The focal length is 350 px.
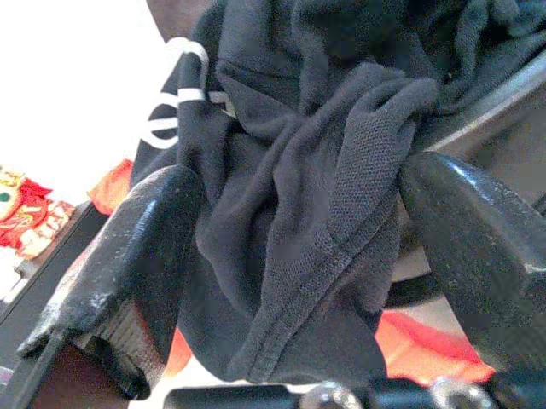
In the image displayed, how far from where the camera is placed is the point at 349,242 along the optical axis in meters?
0.103

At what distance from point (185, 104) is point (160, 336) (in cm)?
10.3

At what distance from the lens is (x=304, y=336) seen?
0.394ft

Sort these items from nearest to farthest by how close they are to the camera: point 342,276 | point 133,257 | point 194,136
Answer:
point 133,257
point 342,276
point 194,136

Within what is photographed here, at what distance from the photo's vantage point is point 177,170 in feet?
0.295

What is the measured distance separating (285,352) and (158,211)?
0.075 metres

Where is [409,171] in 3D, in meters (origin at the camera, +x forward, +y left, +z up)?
(0.094, -0.037, 0.008)

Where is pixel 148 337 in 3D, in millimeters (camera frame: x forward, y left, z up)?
(64, 24, -26)

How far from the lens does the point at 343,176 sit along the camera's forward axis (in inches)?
4.02

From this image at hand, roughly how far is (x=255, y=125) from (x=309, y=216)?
5.2cm

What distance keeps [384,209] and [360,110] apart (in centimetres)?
3.1

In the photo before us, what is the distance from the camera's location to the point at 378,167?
0.099 meters

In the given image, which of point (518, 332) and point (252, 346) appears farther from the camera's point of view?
point (252, 346)

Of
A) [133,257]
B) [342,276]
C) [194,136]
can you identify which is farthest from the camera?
[194,136]

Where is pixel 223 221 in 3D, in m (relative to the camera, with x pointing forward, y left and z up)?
(0.134, 0.020, -0.008)

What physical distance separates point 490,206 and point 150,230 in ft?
0.219

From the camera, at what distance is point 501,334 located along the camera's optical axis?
0.065 m

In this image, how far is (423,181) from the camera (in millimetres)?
88

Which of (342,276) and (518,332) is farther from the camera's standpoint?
(342,276)

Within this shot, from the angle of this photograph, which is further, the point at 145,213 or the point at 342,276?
the point at 342,276

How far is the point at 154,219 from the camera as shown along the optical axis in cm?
6.9

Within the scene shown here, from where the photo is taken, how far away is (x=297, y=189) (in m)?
0.115
